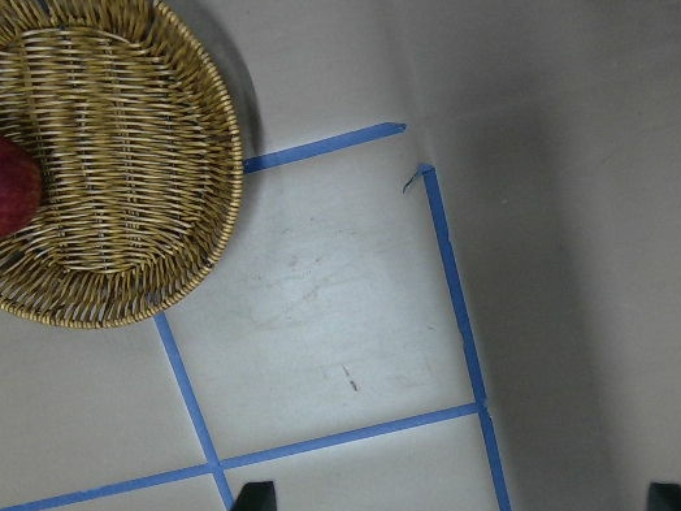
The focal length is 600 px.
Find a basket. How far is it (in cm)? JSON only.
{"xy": [96, 79], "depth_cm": 42.7}
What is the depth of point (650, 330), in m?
0.49
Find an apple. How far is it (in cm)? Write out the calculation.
Position in the image: (9, 172)
Opposite edges: (10, 141), (10, 234)
Apparent span = 234 − 141 = 93 px
Actual span ≈ 6.4 cm
Distance = focal length × actual span ÷ apparent span = 600 × 6.4 ÷ 93 = 41.3 cm
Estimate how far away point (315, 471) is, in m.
0.52
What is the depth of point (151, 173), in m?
0.45
